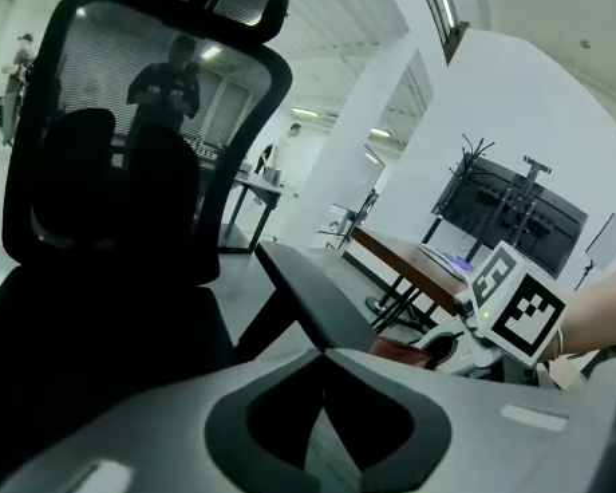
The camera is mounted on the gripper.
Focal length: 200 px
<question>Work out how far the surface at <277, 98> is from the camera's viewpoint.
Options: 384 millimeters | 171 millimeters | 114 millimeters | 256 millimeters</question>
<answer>384 millimeters</answer>
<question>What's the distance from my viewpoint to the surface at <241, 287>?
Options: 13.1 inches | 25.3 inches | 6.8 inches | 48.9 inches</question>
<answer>48.9 inches</answer>
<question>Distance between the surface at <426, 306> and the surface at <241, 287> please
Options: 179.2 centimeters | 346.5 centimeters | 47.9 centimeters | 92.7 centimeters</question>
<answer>179.2 centimeters</answer>
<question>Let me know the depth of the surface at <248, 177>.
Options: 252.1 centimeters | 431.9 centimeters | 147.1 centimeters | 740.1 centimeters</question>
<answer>147.1 centimeters</answer>
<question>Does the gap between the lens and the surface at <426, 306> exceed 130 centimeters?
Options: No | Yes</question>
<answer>Yes</answer>
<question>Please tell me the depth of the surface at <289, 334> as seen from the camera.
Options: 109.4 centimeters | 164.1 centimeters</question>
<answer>109.4 centimeters</answer>
